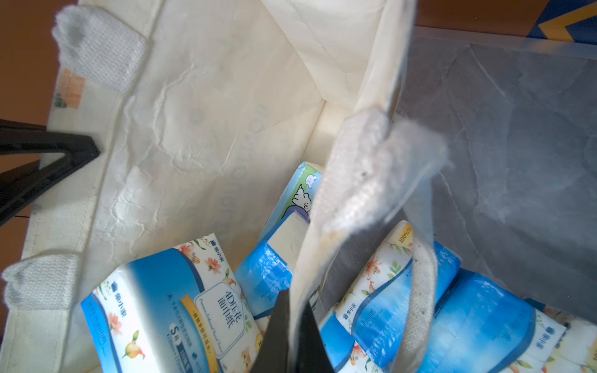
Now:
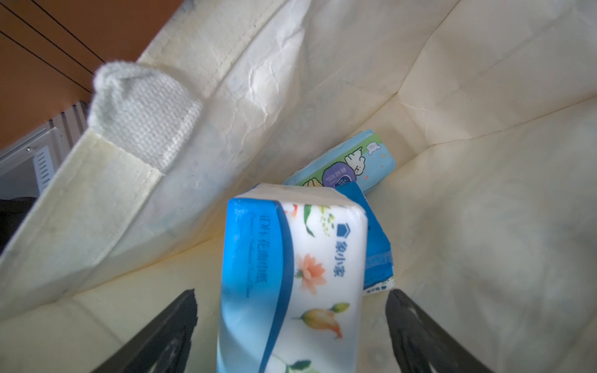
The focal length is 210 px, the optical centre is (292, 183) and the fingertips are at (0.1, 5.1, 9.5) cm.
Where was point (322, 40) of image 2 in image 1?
[187, 142]
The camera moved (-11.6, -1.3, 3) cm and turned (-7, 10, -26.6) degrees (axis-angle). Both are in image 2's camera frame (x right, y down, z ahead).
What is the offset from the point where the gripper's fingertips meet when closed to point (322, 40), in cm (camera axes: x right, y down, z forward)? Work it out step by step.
Match in image 1: (187, 142)
Lens distortion: small
With the camera's turn undone = (187, 142) rotated by (7, -10, 26.6) degrees = (173, 50)
Parallax in x = 173 - 322 = -149 px
Pixels from centre = 173 - 292 = -119 px
Depth = (focal length * move right - pixels from centre * move ahead) / parallax = (210 * (-11.6) - (-119) * 3) / (-149) = (-2436 - (-357)) / (-149) = -2079 / (-149) = 14.0 cm
Right of the camera ~ 2.0 cm
Down from the camera ~ -8.9 cm
Offset = (right, down, depth) - fingertips = (2.0, -8.9, 14.0) - (0.1, 5.1, 9.5) = (1.9, -14.0, 4.5) cm
Would closing now pinch that exact spot? no
